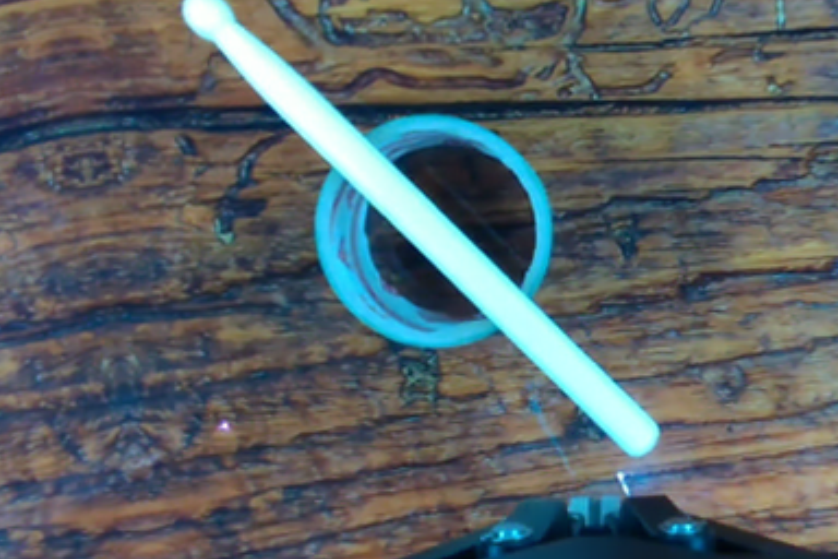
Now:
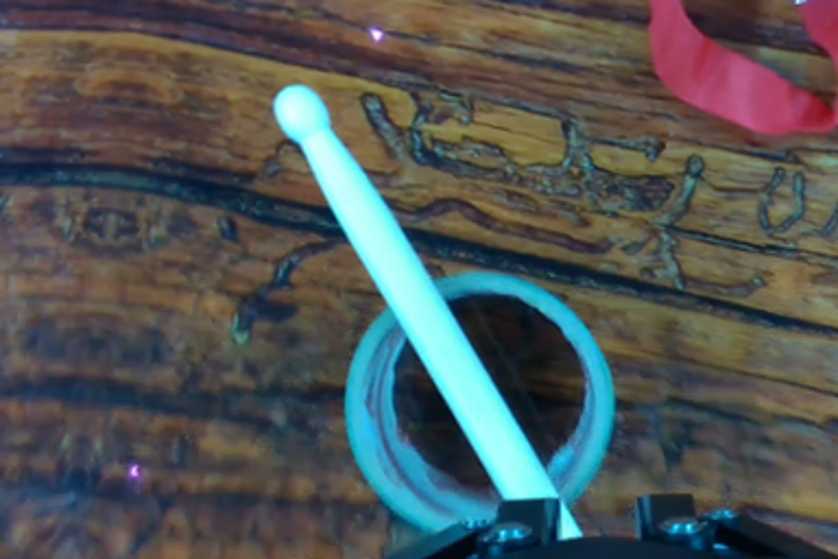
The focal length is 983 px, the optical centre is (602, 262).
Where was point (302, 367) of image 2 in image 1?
[286, 250]
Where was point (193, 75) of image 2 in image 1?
[118, 17]
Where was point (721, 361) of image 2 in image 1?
[649, 154]
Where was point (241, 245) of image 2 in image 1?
[202, 156]
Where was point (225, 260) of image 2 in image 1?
[193, 173]
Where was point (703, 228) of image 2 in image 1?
[603, 39]
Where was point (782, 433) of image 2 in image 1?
[718, 203]
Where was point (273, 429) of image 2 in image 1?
[278, 309]
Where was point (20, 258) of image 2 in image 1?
[19, 216]
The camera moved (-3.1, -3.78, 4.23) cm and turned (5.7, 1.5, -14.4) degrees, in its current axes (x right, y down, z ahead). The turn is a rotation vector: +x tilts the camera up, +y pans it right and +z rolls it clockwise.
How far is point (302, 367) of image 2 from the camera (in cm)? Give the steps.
In image 1: (286, 250)
Lens distortion: small
With the camera's turn undone = (286, 250) rotated by (-5.7, -1.5, 14.4) degrees = (258, 265)
Shift in y = 265 - 367 = -102 px
Pixels from centre = 265 - 262 = 3 px
Depth = (focal length * move down - pixels from centre * move ahead) / shift = (983 * (-3.78) - 3 * 4.23) / (-102) = (-3715.74 - 12.69) / (-102) = -3728.43 / (-102) = 36.6 cm
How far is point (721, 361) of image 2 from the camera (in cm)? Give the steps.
In image 1: (649, 154)
Lens distortion: small
With the camera's turn undone = (649, 154) rotated by (-5.7, -1.5, 14.4) degrees = (636, 263)
Shift in y = 263 - 361 = -98 px
Pixels from centre = 263 - 262 = 1 px
Depth = (focal length * move down - pixels from centre * move ahead) / shift = (983 * (-3.78) - 1 * 4.23) / (-98) = (-3715.74 - 4.23) / (-98) = -3719.97 / (-98) = 38.0 cm
